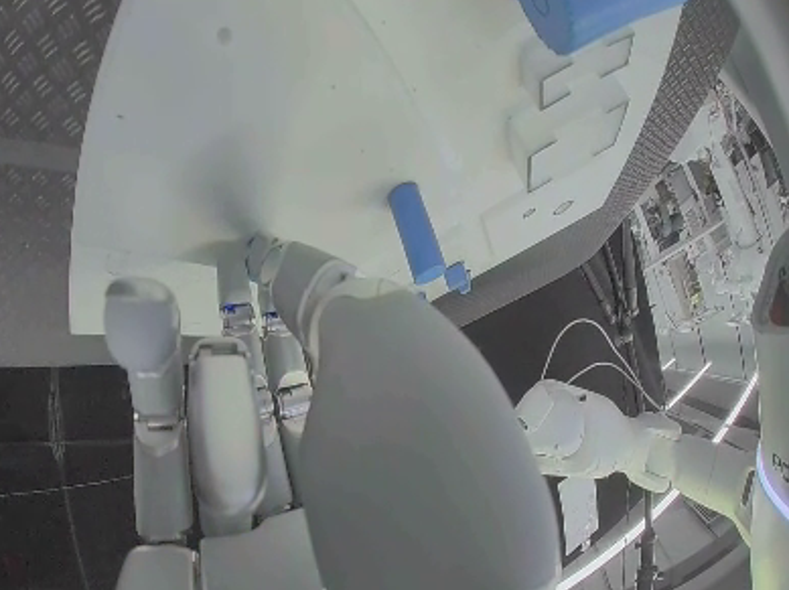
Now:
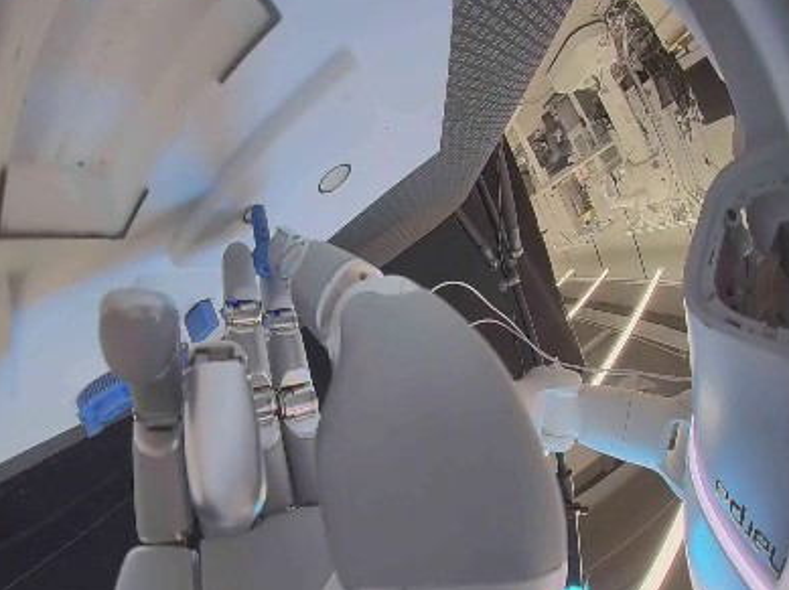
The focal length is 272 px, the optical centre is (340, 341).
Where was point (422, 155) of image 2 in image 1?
[592, 208]
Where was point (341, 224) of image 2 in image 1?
[534, 244]
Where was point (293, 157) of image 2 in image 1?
[558, 189]
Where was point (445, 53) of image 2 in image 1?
[627, 152]
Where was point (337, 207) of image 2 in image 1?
[544, 229]
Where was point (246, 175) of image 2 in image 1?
[543, 190]
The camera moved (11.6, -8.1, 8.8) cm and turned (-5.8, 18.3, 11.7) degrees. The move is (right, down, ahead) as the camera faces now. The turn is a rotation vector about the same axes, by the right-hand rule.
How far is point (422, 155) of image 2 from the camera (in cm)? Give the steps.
Same point in image 1: (592, 208)
Lens distortion: too large to triangulate
Depth ≈ 20.5 cm
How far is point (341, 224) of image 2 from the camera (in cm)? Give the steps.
Same point in image 1: (534, 244)
Lens distortion: too large to triangulate
Depth ≈ 23.8 cm
